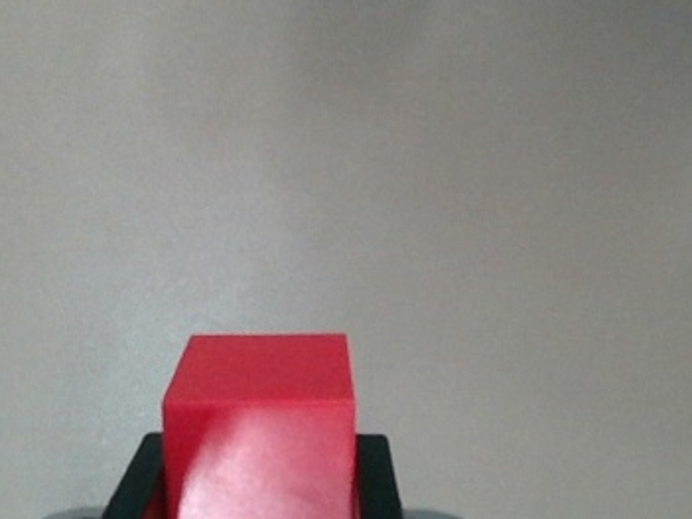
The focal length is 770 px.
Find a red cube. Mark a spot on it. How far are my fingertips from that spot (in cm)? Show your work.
Where the fingertips would meet: at (265, 510), depth ≈ 16.4 cm
Red cube: at (261, 454), depth ≈ 13.7 cm
Ahead = object depth - fingertip depth = 13.7 - 16.4 = -2.7 cm
Right of the fingertips ≈ 0.1 cm
Down from the fingertips ≈ -2.0 cm
Distance = sqrt(ahead^2 + right^2 + down^2) = sqrt((-2.7)^2 + 0.1^2 + (-2.0)^2) = 3.4 cm
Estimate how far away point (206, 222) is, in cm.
32.7
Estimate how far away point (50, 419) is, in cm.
34.4
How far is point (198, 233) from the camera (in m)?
0.328
